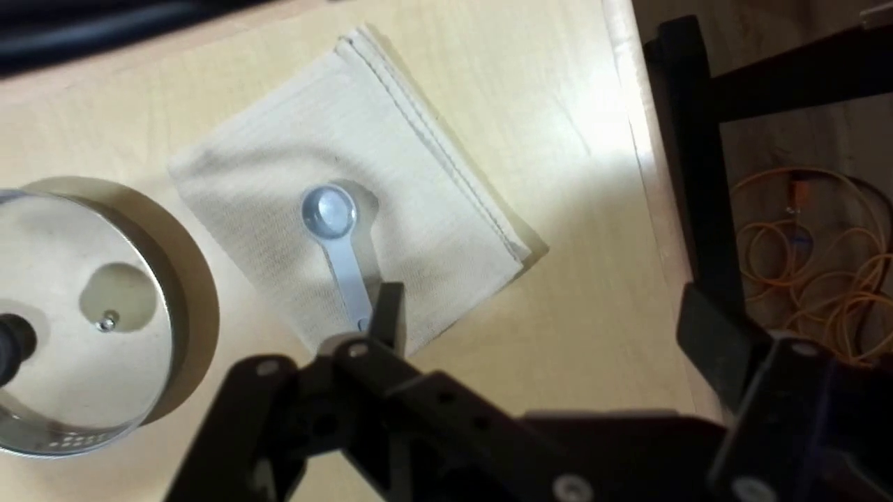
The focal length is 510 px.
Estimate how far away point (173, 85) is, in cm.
38.1
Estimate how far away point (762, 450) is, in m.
0.080
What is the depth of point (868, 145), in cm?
115.7
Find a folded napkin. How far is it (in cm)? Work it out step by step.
Pixel: (432, 236)
Edges: (266, 97), (446, 328)
Size in pixels = √((446 - 266)² + (328 - 97)²) = 293 px
Physical size ≈ 21.7 cm
Depth = focal length · physical size / size in pixels = 510 · 21.7 / 293 = 37.8 cm
